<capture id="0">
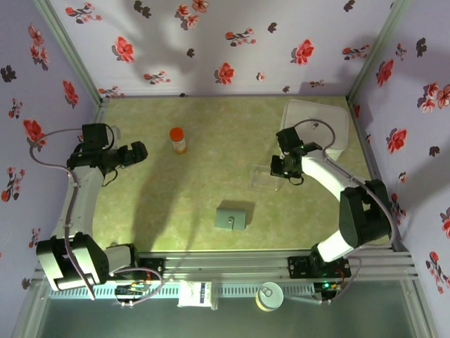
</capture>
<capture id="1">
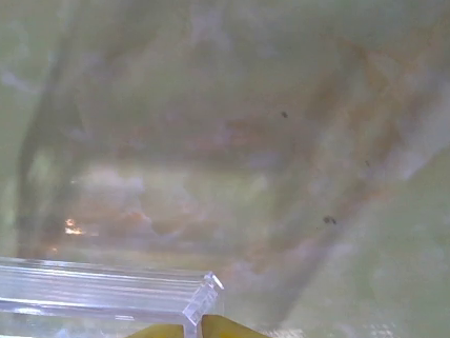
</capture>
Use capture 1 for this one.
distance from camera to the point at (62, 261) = 16.3cm.
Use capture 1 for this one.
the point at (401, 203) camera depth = 15.0cm.
